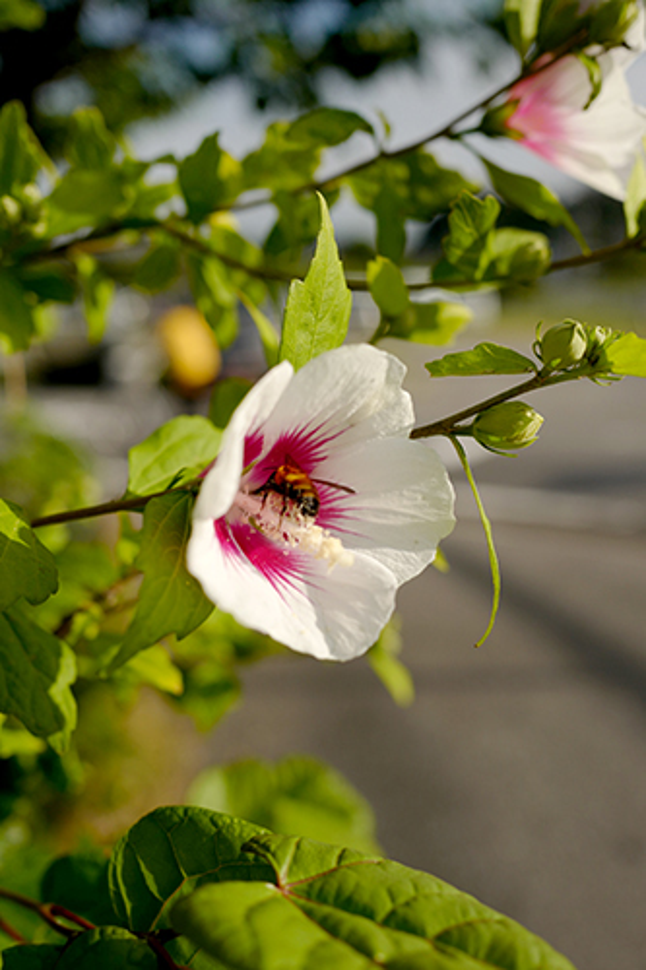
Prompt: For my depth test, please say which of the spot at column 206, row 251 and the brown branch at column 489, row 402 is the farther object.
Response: the spot at column 206, row 251

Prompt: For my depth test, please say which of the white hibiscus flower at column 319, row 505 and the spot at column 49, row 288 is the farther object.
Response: the spot at column 49, row 288

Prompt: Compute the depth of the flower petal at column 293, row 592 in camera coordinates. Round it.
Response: 33 cm

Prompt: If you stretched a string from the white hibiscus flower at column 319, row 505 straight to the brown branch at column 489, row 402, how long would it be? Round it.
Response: 6 cm

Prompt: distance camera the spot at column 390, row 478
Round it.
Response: 33 cm

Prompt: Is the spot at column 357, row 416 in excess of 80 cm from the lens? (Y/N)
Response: N

